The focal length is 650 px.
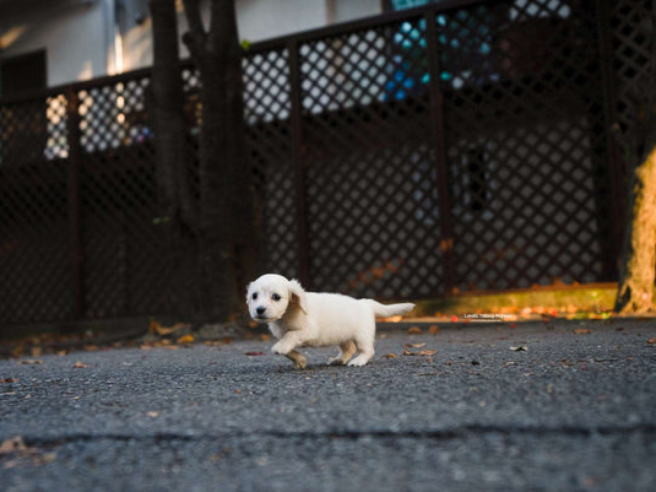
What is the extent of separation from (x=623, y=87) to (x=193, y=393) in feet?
17.2

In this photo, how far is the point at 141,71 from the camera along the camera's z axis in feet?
25.5

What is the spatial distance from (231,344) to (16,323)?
464cm

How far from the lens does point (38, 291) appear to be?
8.67 metres

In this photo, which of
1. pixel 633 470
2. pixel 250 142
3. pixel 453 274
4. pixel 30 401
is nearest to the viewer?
pixel 633 470

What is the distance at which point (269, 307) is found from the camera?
2.60 m

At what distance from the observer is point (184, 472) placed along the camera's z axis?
1435 millimetres

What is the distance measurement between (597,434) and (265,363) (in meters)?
2.25

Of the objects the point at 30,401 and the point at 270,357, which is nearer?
the point at 30,401

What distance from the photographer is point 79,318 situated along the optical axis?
7852 millimetres

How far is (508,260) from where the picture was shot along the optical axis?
636cm

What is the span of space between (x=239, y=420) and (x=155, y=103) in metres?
5.14

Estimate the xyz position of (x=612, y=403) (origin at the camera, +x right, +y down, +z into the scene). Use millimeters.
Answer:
(778, 429, 1759)

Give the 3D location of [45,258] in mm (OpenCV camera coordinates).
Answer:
(-3777, 164, 8696)

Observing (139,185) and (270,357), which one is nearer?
(270,357)

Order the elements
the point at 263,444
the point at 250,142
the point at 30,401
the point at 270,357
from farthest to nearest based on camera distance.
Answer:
1. the point at 250,142
2. the point at 270,357
3. the point at 30,401
4. the point at 263,444

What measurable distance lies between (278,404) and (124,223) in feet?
23.7

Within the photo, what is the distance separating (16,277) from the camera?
8.72 m

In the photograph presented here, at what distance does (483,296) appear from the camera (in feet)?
20.4

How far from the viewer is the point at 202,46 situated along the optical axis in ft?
19.7

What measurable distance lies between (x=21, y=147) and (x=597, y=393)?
28.7 feet

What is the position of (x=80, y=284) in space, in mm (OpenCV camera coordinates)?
(-3019, 463, 7911)

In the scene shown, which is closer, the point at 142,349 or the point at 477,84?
the point at 142,349
